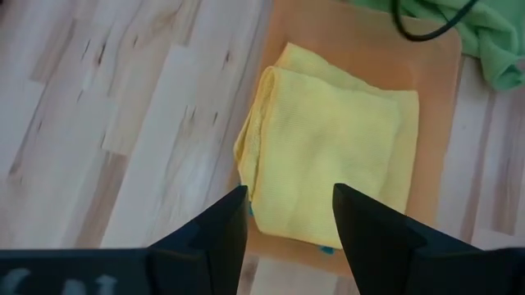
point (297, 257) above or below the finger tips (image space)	below
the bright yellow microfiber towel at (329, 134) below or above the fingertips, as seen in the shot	above
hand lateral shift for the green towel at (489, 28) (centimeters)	right by 24.1
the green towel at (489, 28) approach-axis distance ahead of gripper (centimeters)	22.9
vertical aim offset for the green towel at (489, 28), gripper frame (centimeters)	up by 8.4
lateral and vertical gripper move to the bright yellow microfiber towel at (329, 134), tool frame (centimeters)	right by 5.4, down by 2.1
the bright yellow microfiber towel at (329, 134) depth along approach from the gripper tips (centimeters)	16.0
